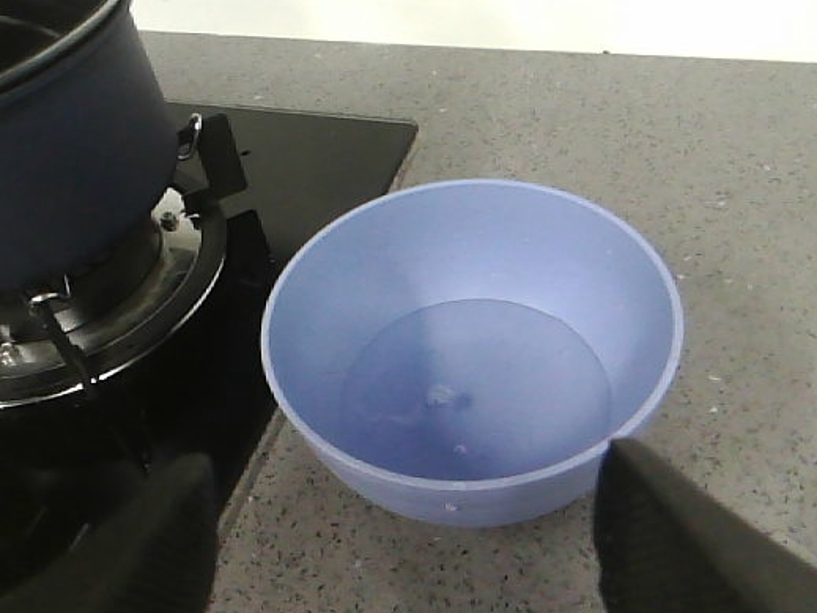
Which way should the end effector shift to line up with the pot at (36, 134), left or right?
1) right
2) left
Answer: 2
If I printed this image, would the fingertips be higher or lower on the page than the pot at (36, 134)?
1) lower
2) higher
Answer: 1
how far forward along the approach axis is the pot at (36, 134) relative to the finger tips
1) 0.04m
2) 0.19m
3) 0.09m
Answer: 2
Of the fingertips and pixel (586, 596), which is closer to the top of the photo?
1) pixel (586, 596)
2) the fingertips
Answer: 2
